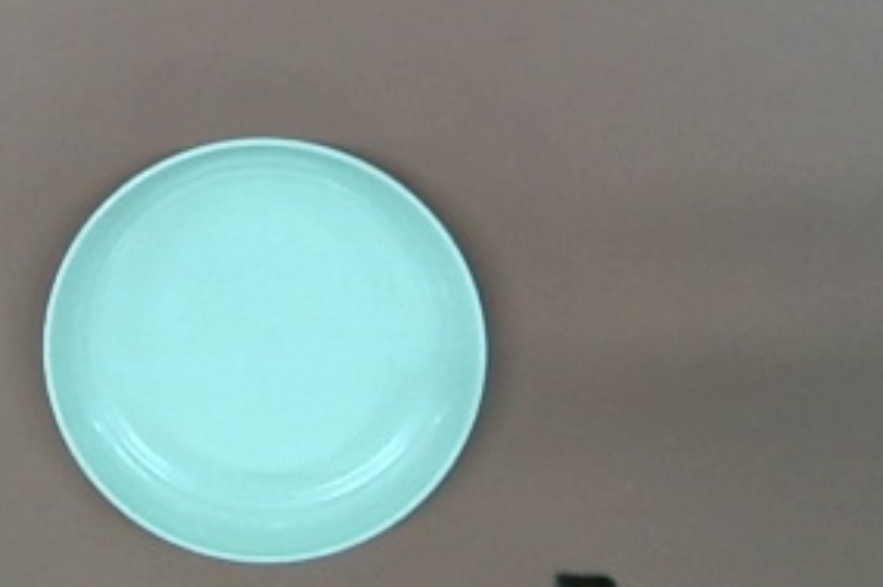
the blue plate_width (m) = 0.20
